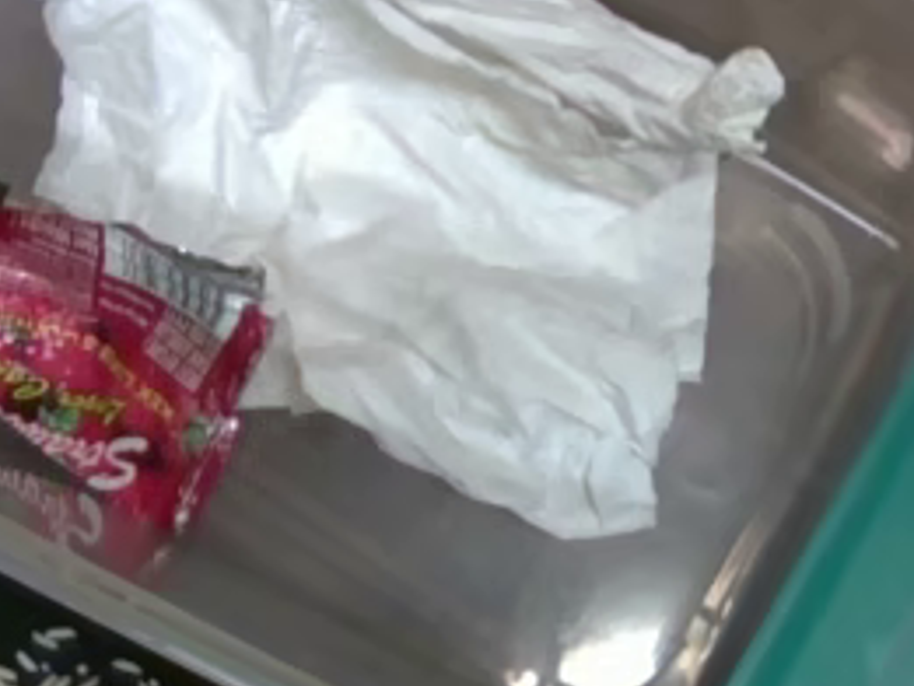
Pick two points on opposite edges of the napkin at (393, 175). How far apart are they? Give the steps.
Real size ≈ 16.5 cm
Endpoints: (46, 22), (706, 314)
Size in the image = sqrt((706 - 46)^2 + (314 - 22)^2) = 722 px
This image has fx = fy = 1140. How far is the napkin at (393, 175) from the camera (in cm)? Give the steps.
Depth = focal length * real size / size in the image = 1140 * 16.5 / 722 = 26.1 cm
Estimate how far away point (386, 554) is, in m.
0.288
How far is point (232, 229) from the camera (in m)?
0.262
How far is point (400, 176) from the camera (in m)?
0.272
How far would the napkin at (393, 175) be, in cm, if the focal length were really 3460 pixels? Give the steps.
Depth = focal length * real size / size in the image = 3460 * 16.5 / 722 = 79.1 cm
